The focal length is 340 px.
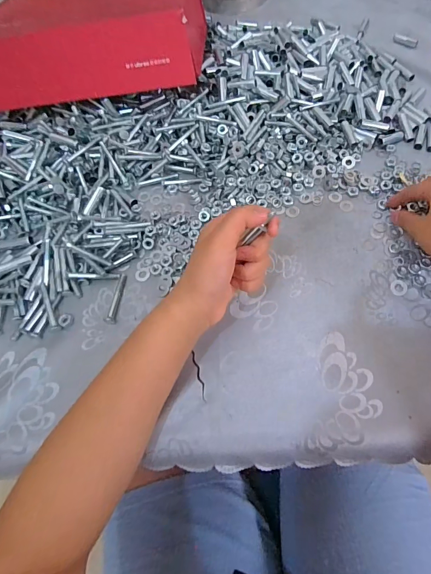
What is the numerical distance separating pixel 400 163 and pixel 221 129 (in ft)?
0.77

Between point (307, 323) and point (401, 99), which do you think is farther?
point (401, 99)

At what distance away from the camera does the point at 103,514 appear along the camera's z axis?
0.29 meters

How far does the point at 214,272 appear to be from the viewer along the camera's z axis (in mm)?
268

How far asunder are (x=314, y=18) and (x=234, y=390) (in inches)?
25.26

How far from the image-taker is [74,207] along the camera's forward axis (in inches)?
17.43

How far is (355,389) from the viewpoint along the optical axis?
30.6cm

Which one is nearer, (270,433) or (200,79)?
(270,433)

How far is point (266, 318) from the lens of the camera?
0.35 metres

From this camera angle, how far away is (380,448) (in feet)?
0.95

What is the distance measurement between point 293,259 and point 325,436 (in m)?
0.17

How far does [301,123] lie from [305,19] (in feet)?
0.99

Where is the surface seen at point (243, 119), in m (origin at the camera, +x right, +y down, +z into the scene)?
(0.038, -0.223, 0.428)

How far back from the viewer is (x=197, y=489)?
0.47 m

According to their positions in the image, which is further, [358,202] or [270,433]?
[358,202]

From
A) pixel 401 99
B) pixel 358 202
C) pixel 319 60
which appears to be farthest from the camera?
pixel 319 60

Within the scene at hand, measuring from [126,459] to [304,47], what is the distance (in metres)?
0.59

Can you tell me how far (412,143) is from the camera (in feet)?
1.32

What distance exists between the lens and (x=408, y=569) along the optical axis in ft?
1.26

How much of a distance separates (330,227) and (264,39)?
0.36 m

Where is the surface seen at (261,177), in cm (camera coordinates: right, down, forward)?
(5.9, -13.9, 41.2)

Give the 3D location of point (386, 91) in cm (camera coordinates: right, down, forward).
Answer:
(24.2, -27.8, 43.0)

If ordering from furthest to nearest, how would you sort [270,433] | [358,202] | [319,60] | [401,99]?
[319,60]
[401,99]
[358,202]
[270,433]
